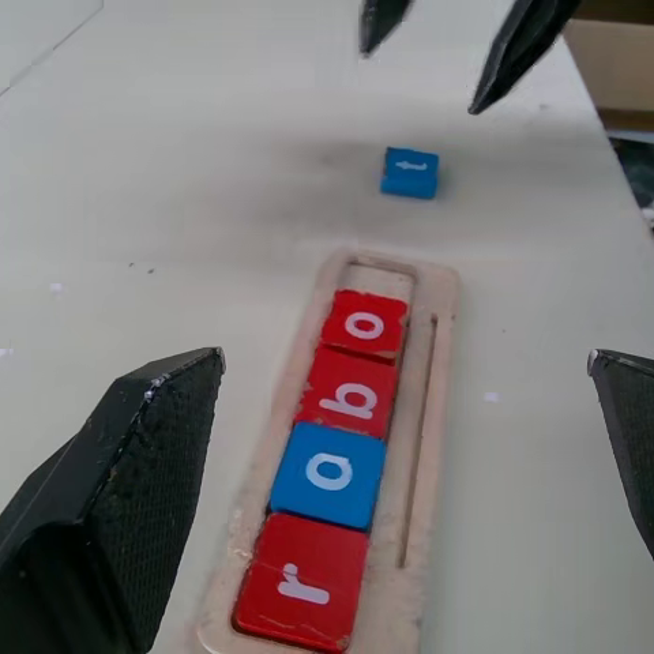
[request] Edge to edge, how wide is the blue block at 329,473, in cm? Just the number.
[reply] 3.2
